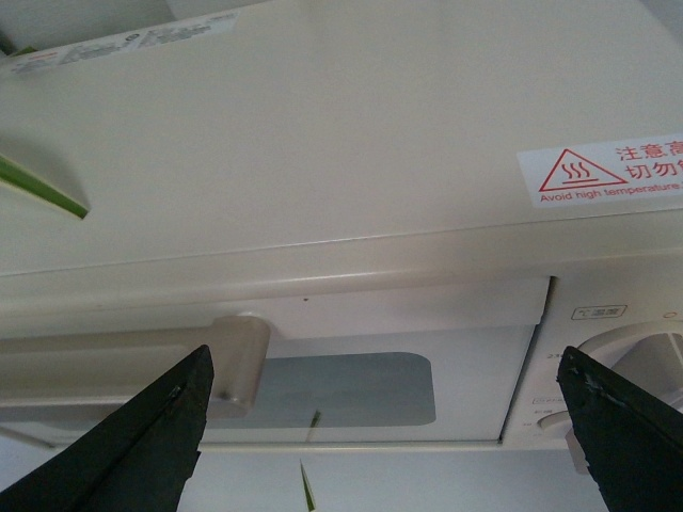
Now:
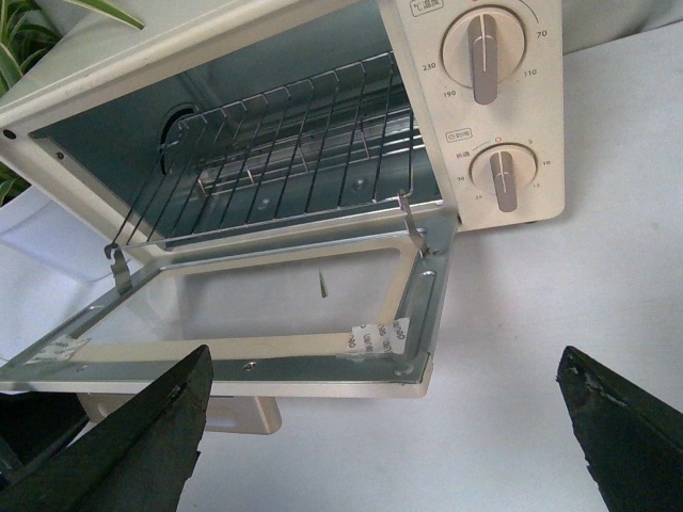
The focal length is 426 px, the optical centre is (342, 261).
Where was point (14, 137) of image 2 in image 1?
out of view
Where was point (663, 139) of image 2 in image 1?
out of view
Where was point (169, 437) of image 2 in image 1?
on the gripper
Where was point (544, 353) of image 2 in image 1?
out of view
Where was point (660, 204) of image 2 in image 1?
out of view
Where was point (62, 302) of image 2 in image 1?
out of view
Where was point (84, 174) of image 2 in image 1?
out of view
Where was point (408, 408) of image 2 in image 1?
out of view
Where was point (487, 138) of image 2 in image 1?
hidden
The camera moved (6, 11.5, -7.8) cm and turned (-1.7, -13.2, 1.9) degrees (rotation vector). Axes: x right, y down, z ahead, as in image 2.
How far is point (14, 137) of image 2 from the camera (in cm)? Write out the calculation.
In image 1: out of view, so can't triangulate
Estimated depth: about 28.5 cm
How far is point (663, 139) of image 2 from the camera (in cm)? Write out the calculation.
In image 1: out of view, so can't triangulate
Estimated depth: about 30.4 cm
